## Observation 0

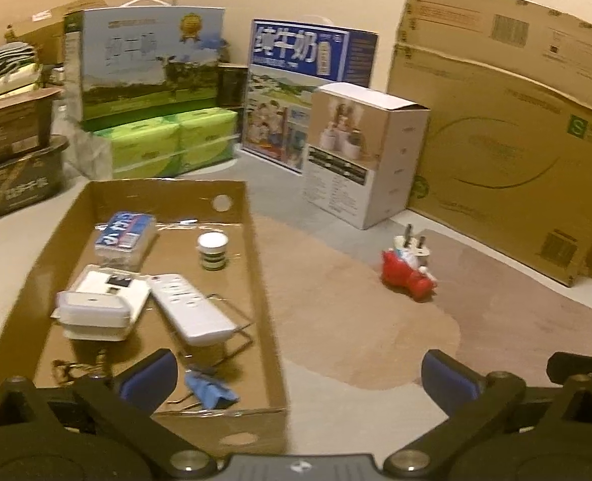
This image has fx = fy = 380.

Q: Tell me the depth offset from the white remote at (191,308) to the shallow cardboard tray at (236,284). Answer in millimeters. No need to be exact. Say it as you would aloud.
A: one hundred eight millimetres
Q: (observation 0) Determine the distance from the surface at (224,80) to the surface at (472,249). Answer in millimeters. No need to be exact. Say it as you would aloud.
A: five hundred seventy-seven millimetres
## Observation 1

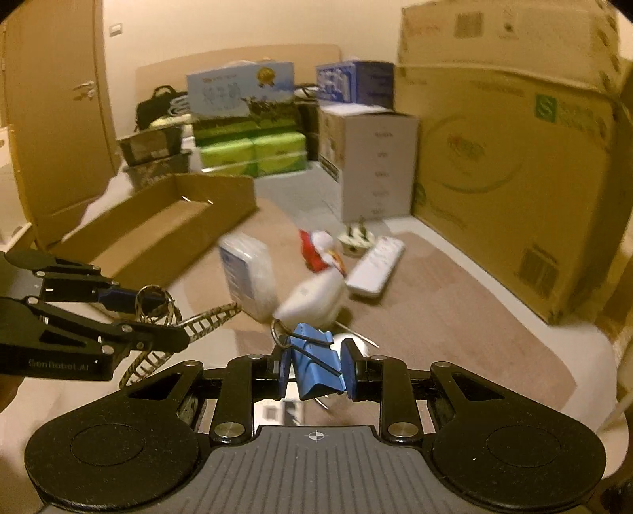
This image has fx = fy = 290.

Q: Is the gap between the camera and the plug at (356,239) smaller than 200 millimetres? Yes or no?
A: no
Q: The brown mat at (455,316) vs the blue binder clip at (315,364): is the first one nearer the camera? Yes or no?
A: no
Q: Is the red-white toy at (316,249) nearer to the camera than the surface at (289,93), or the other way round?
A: the red-white toy at (316,249)
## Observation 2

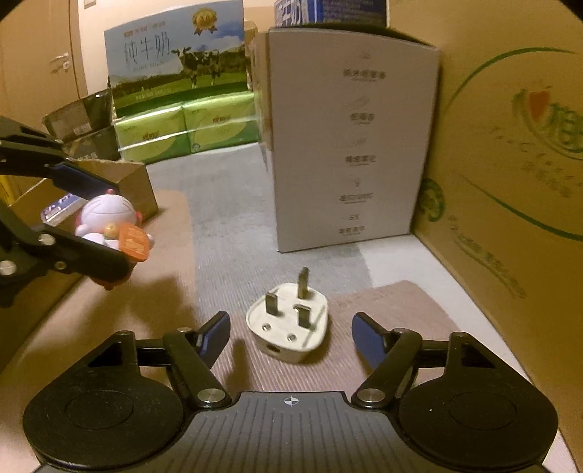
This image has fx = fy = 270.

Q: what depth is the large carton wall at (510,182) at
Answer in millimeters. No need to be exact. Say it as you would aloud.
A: one hundred twenty-nine millimetres
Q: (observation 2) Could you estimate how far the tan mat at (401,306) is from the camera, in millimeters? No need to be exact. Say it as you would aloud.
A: one hundred eighty-nine millimetres
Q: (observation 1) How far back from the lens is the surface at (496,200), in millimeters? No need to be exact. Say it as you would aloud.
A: three hundred nineteen millimetres
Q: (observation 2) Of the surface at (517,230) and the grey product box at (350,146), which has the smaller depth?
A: the surface at (517,230)
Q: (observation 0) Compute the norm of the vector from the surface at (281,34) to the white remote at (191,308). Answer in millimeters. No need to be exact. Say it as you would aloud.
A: five hundred twenty-nine millimetres
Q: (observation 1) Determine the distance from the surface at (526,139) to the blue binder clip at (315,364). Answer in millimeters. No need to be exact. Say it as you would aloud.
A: three hundred twenty-six millimetres
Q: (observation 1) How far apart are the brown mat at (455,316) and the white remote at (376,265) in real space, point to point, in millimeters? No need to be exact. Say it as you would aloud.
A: one hundred fifteen millimetres
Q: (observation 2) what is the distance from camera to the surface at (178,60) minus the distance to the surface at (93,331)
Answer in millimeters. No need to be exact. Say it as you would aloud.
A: two hundred seven millimetres
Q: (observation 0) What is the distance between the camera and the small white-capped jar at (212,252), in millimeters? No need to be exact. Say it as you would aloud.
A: four hundred one millimetres
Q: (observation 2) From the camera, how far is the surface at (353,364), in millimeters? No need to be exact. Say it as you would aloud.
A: one hundred fifty-seven millimetres
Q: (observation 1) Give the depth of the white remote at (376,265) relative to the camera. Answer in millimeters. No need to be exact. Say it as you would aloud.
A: three hundred sixty millimetres
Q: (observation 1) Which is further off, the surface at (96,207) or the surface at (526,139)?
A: the surface at (96,207)
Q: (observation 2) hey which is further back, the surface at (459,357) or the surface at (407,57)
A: the surface at (407,57)
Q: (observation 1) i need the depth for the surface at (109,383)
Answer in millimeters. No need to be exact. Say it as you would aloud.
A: two hundred thirty-six millimetres
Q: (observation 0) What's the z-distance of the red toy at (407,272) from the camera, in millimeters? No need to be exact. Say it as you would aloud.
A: four hundred thirteen millimetres
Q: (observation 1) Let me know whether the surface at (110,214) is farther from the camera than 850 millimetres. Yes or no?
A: no
